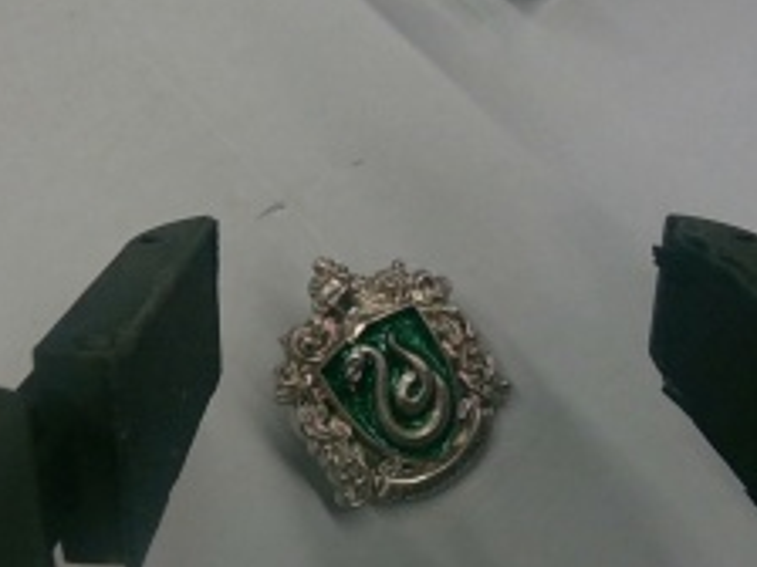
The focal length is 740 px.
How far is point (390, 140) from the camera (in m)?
0.148
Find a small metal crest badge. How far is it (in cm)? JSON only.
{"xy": [393, 389], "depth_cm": 11.6}
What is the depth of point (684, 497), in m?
0.118
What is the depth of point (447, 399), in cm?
11.7
